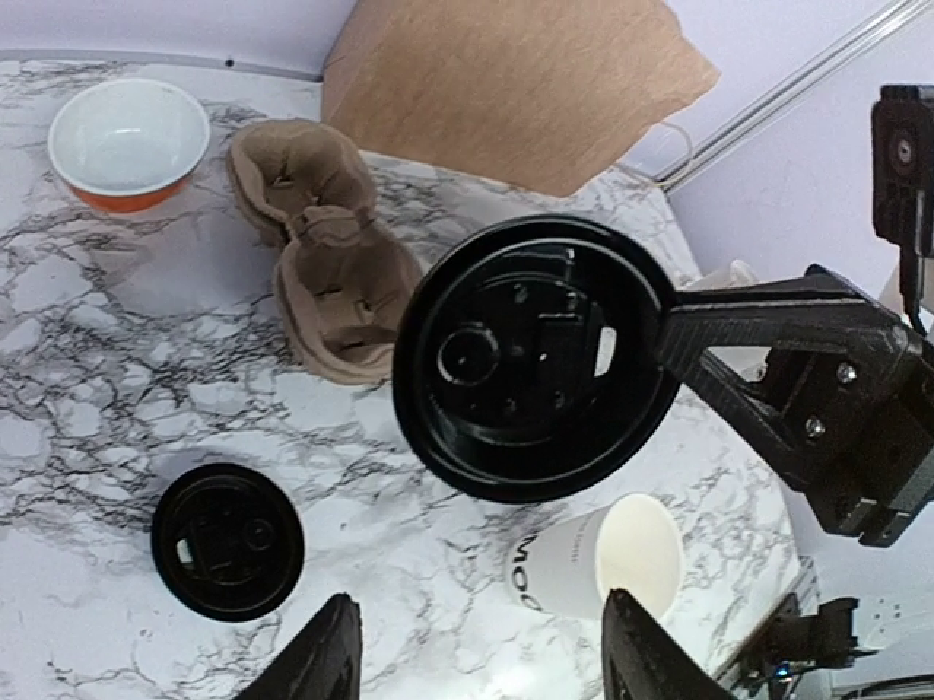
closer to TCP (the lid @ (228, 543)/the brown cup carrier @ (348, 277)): The lid.
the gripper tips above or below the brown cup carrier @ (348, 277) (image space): Below.
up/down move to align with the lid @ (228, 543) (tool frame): Down 10.9 cm.
